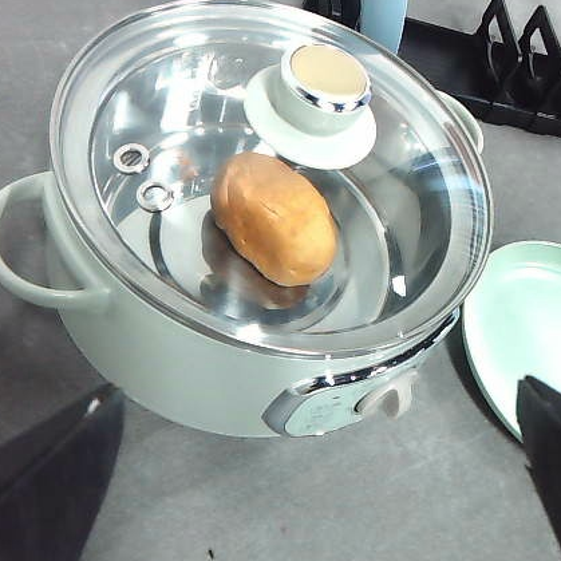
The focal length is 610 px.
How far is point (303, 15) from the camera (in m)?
0.400
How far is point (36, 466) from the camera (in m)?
0.092
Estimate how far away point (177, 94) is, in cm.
38.4
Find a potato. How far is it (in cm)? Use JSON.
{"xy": [272, 213], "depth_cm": 35.9}
